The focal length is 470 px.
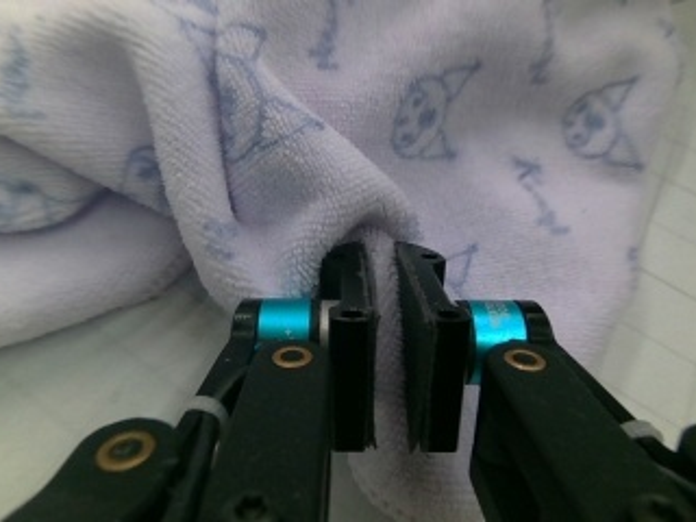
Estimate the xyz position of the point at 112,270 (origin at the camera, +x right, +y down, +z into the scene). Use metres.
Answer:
(-0.048, 0.002, 0.095)

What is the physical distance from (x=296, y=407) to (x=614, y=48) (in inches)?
6.16

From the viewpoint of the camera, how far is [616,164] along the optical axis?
0.483 ft

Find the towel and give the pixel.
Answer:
[307,107]

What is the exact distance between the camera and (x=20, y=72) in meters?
0.086

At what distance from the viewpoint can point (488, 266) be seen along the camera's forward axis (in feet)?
0.390

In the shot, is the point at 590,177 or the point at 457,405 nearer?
the point at 457,405

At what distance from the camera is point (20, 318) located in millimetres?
88

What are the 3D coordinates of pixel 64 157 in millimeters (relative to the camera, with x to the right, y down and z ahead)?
(-55, -20, 89)

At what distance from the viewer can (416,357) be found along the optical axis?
0.278ft

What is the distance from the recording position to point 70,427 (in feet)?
0.334

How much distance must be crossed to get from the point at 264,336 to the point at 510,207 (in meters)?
0.081

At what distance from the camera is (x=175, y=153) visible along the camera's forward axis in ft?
0.296

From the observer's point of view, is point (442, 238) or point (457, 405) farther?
point (442, 238)

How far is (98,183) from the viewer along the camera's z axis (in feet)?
0.329

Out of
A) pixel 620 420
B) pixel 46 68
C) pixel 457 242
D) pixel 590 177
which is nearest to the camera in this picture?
pixel 620 420

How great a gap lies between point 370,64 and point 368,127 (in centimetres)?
1.6

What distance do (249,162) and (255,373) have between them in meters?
0.047
